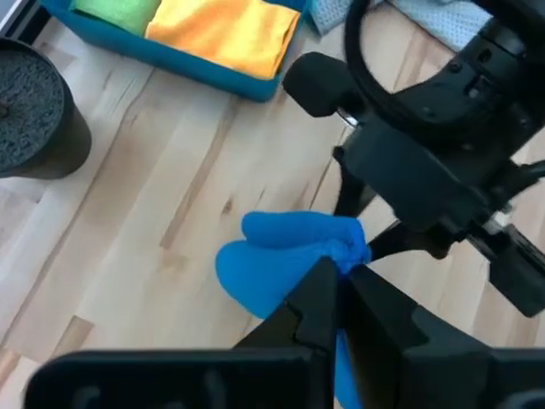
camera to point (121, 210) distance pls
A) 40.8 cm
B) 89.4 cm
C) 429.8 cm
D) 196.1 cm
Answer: A) 40.8 cm
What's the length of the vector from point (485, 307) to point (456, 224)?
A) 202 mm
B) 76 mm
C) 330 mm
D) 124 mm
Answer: C) 330 mm
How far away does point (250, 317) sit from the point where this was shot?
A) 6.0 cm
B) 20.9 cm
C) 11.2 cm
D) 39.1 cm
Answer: D) 39.1 cm
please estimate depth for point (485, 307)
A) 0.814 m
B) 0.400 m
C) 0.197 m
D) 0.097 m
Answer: B) 0.400 m
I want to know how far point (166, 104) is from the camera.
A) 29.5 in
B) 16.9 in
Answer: B) 16.9 in
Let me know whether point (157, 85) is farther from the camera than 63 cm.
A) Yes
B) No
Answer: B) No
